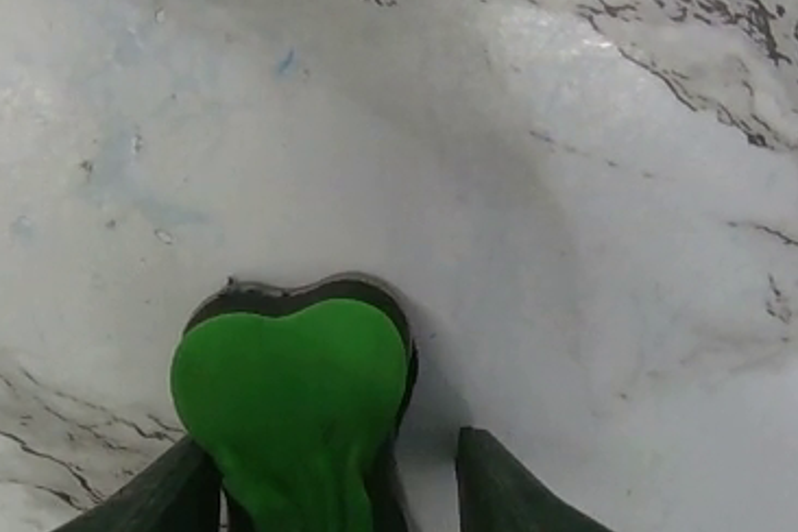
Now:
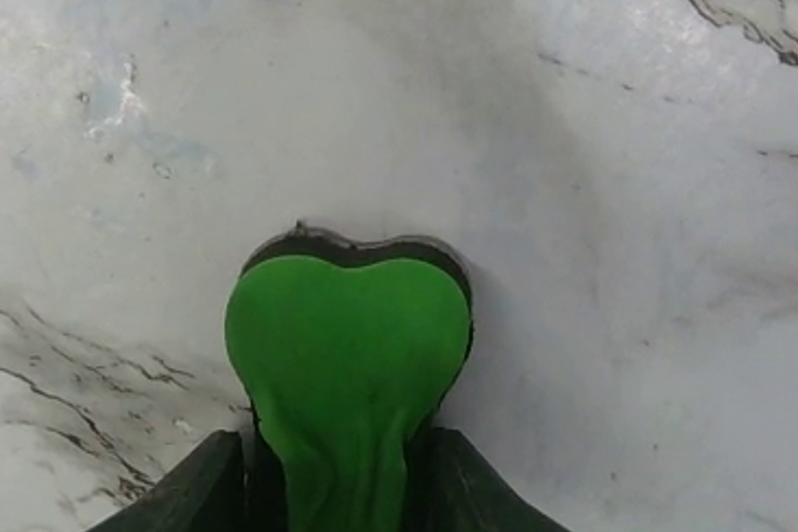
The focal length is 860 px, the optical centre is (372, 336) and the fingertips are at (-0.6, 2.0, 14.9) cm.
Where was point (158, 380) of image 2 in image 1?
[152, 437]
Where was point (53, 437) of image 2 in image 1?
[43, 494]
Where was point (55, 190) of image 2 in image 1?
[54, 255]
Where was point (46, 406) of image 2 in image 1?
[37, 465]
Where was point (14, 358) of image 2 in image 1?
[5, 418]
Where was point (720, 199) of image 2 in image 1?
[693, 265]
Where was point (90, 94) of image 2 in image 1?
[94, 163]
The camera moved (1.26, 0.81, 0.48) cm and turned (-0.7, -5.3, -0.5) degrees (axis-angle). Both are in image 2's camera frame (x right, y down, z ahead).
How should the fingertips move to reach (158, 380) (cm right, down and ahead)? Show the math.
Match in image 1: (152, 437)
Lens distortion: small
With the camera's turn undone = (152, 437) rotated by (0.7, 5.3, 0.5) degrees = (234, 423)
Disparity in x = 234 - 158 = 76 px
Pixels from centre = 234 - 372 = -138 px
Depth = (focal length * move right - pixels from centre * move ahead) / disparity = (860 * 1.26 - (-138) * 0.48) / 76 = (1083.6 - (-66.24)) / 76 = 1149.84 / 76 = 15.1 cm
Right of the camera = (x - centre x) * depth / focal length = (158 - 372) * 15.1 / 860 = -3.8 cm
Down from the camera = (y - centre y) * depth / focal length = (380 - 336) * 15.1 / 860 = 0.8 cm
Offset = (right, down, depth) - fingertips = (-3.8, 0.8, 15.1) - (-0.6, 2.0, 14.9) = (-3.2, -1.2, 0.2) cm
Between the fingers? maybe
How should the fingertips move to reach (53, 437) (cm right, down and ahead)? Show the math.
Match in image 1: (43, 494)
Lens distortion: small
With the camera's turn undone = (43, 494) rotated by (0.7, 5.3, 0.5) degrees = (131, 476)
Disparity in x = 131 - 53 = 78 px
Pixels from centre = 131 - 372 = -241 px
Depth = (focal length * move right - pixels from centre * move ahead) / disparity = (860 * 1.26 - (-241) * 0.48) / 78 = (1083.6 - (-115.68)) / 78 = 1199.28 / 78 = 15.4 cm
Right of the camera = (x - centre x) * depth / focal length = (53 - 372) * 15.4 / 860 = -5.7 cm
Down from the camera = (y - centre y) * depth / focal length = (437 - 336) * 15.4 / 860 = 1.8 cm
Offset = (right, down, depth) - fingertips = (-5.7, 1.8, 15.4) - (-0.6, 2.0, 14.9) = (-5.1, -0.2, 0.5) cm
Between the fingers? no
